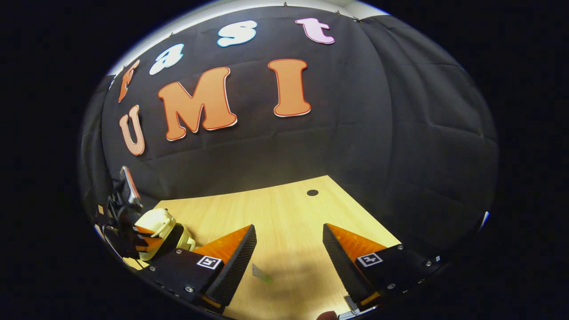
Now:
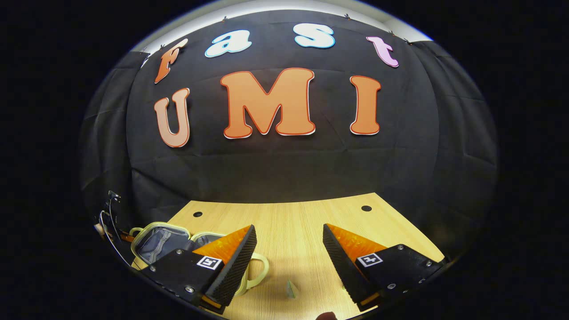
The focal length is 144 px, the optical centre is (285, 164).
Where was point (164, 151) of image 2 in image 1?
[131, 159]
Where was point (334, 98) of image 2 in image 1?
[253, 86]
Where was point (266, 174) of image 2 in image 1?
[207, 168]
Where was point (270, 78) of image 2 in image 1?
[194, 83]
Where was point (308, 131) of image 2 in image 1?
[230, 123]
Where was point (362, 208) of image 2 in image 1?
[307, 192]
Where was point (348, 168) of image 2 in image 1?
[284, 152]
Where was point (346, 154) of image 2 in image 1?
[277, 139]
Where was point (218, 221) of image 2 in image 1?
[178, 215]
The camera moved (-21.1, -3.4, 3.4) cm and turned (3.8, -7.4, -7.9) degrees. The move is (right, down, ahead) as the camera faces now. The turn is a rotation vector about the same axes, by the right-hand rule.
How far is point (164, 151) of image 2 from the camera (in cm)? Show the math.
Same point in image 1: (131, 159)
Lens distortion: too large to triangulate
Estimated depth ≈ 56.6 cm
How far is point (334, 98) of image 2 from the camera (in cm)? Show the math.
Same point in image 1: (253, 86)
Lens distortion: too large to triangulate
Estimated depth ≈ 49.0 cm
